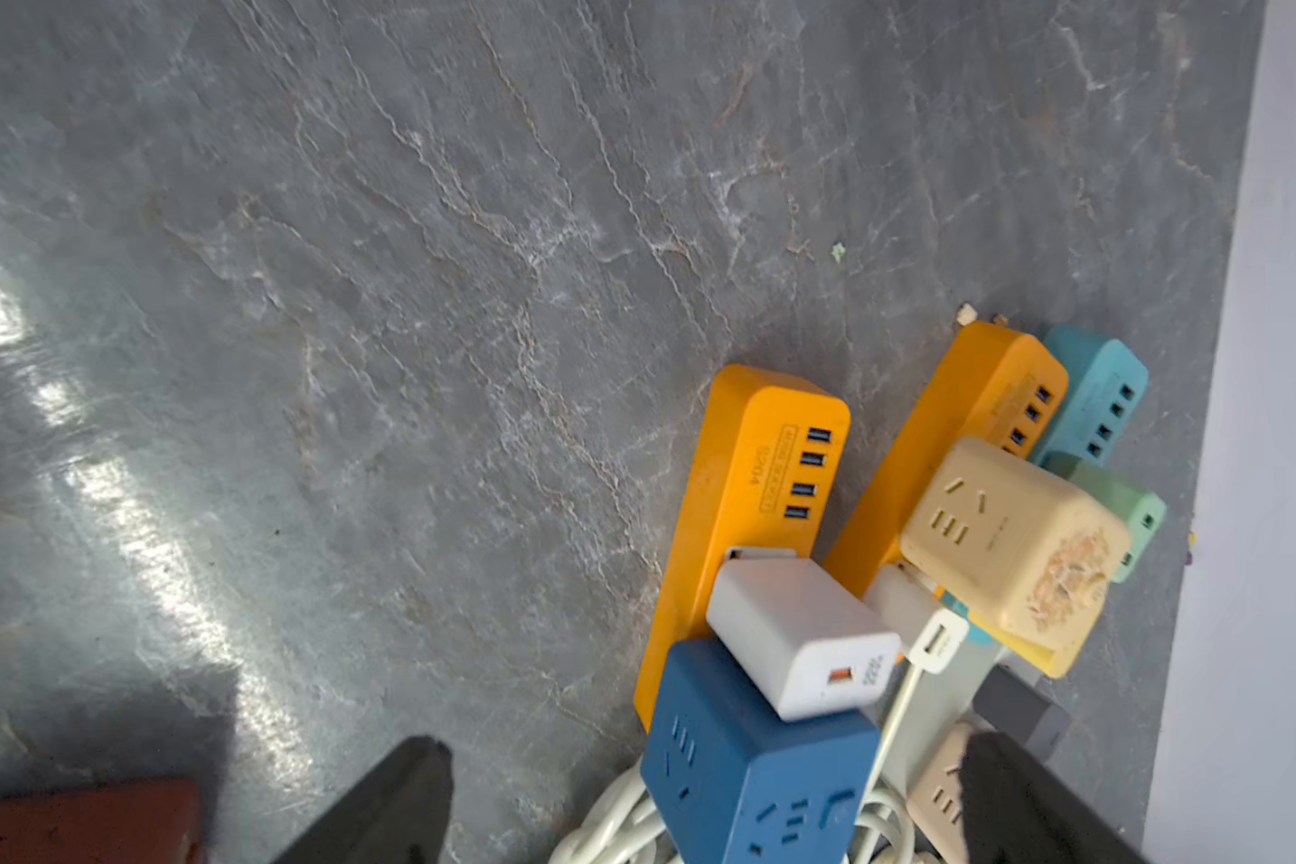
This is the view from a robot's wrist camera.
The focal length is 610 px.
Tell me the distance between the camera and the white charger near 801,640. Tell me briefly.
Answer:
7.7 inches from the camera.
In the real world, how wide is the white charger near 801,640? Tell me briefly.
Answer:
Close to 1.9 inches.
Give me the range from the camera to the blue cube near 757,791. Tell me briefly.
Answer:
It's roughly 7.5 inches from the lens.
